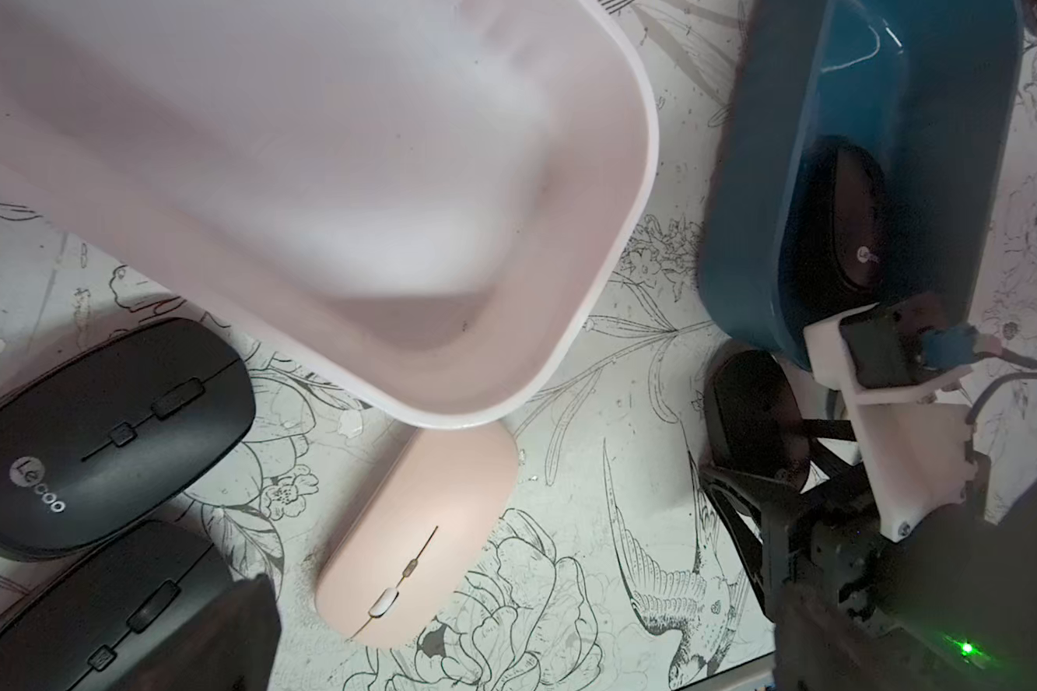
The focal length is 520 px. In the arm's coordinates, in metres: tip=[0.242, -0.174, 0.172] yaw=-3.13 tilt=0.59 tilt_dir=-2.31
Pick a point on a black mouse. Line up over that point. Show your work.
Black mouse: at (59, 648)
Where the gripper would land: (380, 416)
Gap right in the picture ≈ -0.114 m
Gap up in the picture ≈ -0.063 m
Picture right, in the arm's axes = (cos(yaw), sin(yaw)) = (cos(-3.13), sin(-3.13)) = (-1.000, -0.012)
Picture up, in the arm's axes = (-sin(yaw), cos(yaw)) = (0.012, -1.000)
Move = gap right × picture right + gap up × picture up = -0.114 × (-1.000, -0.012) + (-0.063) × (0.012, -1.000) = (0.113, 0.064) m
Target = tip + move = (0.242, -0.174) + (0.113, 0.064) = (0.355, -0.110) m
Length of the move = √(0.113² + 0.064²) = 0.130 m
Lined up before the move (within 0.02 m)? 0.130 ≥ 0.02, so no
